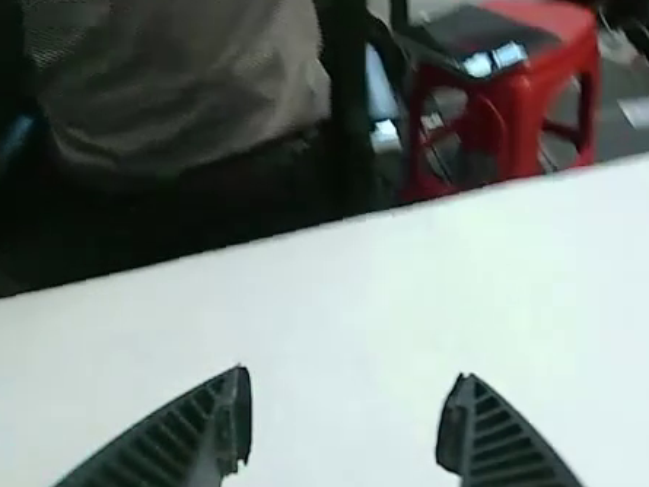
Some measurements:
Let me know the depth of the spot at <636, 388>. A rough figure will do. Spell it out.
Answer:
Thirty-four centimetres
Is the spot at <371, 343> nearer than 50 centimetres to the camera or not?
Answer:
Yes
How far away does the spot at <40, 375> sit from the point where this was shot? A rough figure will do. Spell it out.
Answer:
Forty-one centimetres
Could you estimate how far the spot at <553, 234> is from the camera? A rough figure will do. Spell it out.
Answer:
Forty-four centimetres
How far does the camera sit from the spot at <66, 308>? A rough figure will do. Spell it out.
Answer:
Forty-five centimetres
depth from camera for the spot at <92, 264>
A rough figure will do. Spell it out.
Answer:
Seventy-nine centimetres
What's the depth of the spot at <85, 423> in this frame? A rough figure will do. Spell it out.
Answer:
Thirty-seven centimetres
